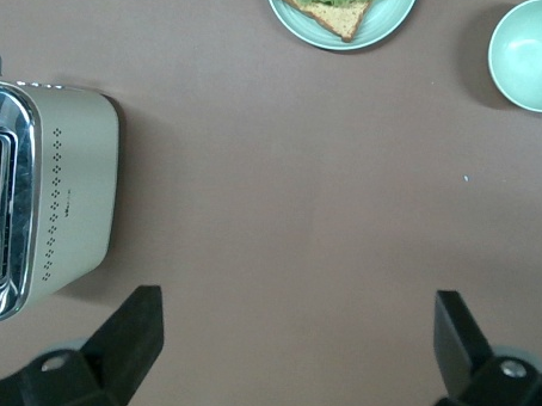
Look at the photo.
jaw tips to the toaster at <29, 147> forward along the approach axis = 11.9 in.
the toaster at <29, 147> sideways correction = 11.5 in left.
the toaster at <29, 147> up/down from approach axis (gripper frame) = 1.1 in up.
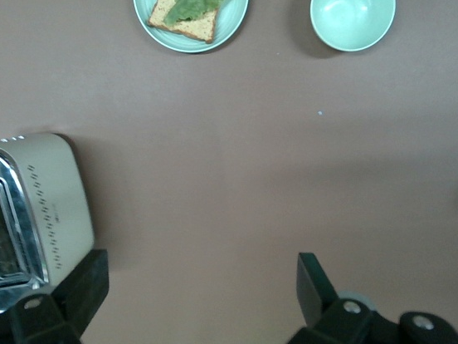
jaw tips to the toaster at <20, 190> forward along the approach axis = 11.2 in.
the toaster at <20, 190> sideways correction = 10.9 in left.
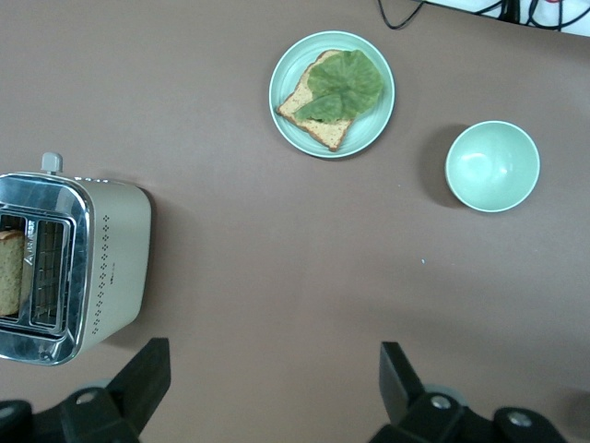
jaw tips to the toaster at <75, 234> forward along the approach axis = 11.5 in.
the toaster at <75, 234> sideways correction = 10.9 in left.
